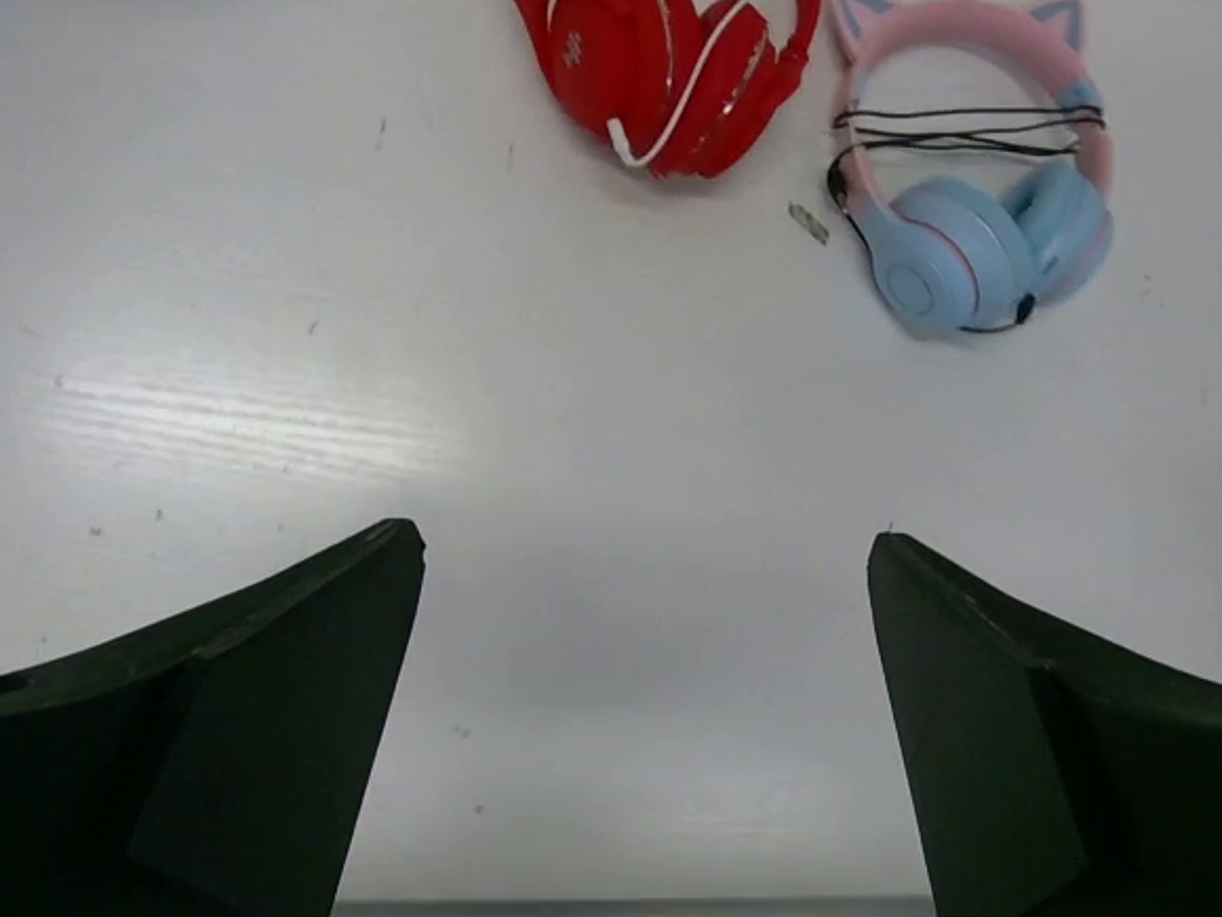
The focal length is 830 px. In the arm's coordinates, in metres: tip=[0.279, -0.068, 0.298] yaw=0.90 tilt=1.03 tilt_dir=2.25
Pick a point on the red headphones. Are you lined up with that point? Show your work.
Red headphones: at (620, 36)
Spot straight below the gripper: (471, 540)
Gap right in the image ≈ 0.050 m
Gap up in the image ≈ 0.230 m
Image right, in the arm's axes = (cos(yaw), sin(yaw)) = (cos(0.90), sin(0.90)) = (0.622, 0.783)
Image up, in the arm's axes = (-sin(yaw), cos(yaw)) = (-0.783, 0.622)
Move = gap right × image right + gap up × image up = 0.050 × (0.622, 0.783) + 0.230 × (-0.783, 0.622) = (-0.149, 0.182) m
New position = tip + move = (0.279, -0.068) + (-0.149, 0.182) = (0.130, 0.114) m
Distance to move = √((-0.149)² + 0.182²) = 0.235 m
Lined up (within 0.02 m)? 0.235 ≥ 0.02, so no
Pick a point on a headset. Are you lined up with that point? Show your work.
Headset: at (966, 258)
Spot straight below the gripper: (471, 540)
Gap right in the image ≈ 0.238 m
Gap up in the image ≈ 0.148 m
Image right, in the arm's axes = (cos(yaw), sin(yaw)) = (cos(0.90), sin(0.90)) = (0.622, 0.783)
Image up, in the arm's axes = (-sin(yaw), cos(yaw)) = (-0.783, 0.622)
Move = gap right × image right + gap up × image up = 0.238 × (0.622, 0.783) + 0.148 × (-0.783, 0.622) = (0.032, 0.278) m
New position = tip + move = (0.279, -0.068) + (0.032, 0.278) = (0.311, 0.210) m
Distance to move = √(0.032² + 0.278²) = 0.280 m
Lined up (within 0.02 m)? 0.280 ≥ 0.02, so no
